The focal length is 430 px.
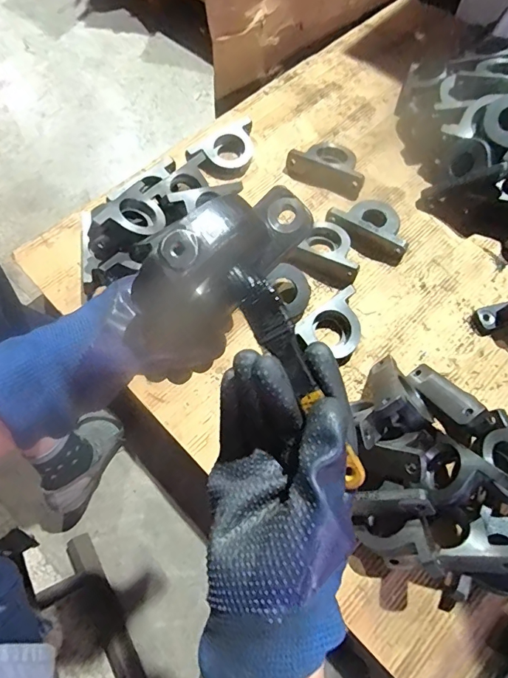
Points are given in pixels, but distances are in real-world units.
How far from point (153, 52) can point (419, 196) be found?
3.026ft

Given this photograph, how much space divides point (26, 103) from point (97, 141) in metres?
0.24

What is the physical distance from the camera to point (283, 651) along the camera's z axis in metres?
0.20

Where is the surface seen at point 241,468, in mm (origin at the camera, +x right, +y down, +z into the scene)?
(-7, 79, 264)

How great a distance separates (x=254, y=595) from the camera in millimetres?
215

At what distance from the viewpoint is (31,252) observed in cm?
79.0

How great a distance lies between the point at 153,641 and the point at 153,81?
130.0cm

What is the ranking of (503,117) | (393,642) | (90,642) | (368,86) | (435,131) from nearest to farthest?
1. (393,642)
2. (90,642)
3. (503,117)
4. (435,131)
5. (368,86)

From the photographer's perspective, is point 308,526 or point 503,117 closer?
point 308,526

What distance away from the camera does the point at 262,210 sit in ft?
0.97

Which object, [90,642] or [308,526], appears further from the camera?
[90,642]

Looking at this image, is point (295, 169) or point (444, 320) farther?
point (295, 169)

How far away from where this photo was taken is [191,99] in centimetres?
116.0

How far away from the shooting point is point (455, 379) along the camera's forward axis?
68.3cm

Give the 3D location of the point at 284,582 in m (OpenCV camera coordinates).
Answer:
(0.015, 0.119, 0.211)

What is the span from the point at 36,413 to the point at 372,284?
1.992 feet

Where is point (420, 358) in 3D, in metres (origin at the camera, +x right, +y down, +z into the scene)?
(0.268, 0.031, 0.696)

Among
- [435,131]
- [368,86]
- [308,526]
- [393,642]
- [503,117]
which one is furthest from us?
[368,86]

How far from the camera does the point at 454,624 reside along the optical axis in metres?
0.55

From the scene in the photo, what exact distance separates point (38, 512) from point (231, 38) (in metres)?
0.99

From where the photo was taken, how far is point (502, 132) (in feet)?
2.43

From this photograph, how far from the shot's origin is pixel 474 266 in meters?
0.77

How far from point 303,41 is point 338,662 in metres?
1.25
